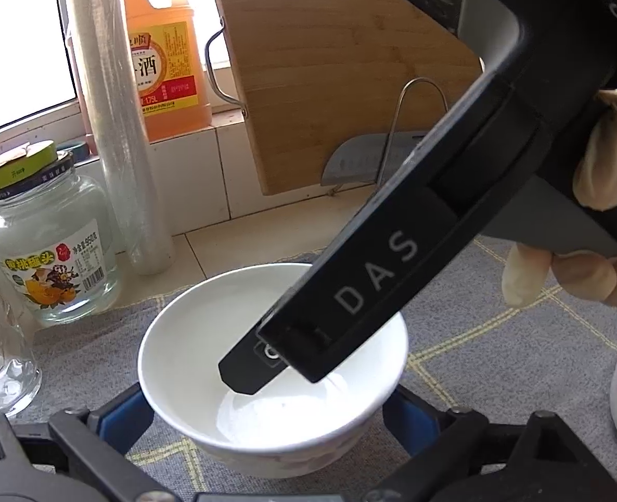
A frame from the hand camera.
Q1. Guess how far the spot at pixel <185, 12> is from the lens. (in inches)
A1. 12.9

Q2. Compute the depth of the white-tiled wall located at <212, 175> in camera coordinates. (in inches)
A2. 15.9

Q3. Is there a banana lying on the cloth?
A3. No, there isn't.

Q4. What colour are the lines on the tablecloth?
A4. The lines on the tablecloth are yellow.

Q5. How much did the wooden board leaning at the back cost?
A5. Can't tell from a photo.

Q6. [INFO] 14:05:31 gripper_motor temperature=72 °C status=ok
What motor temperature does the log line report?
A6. 72 °C

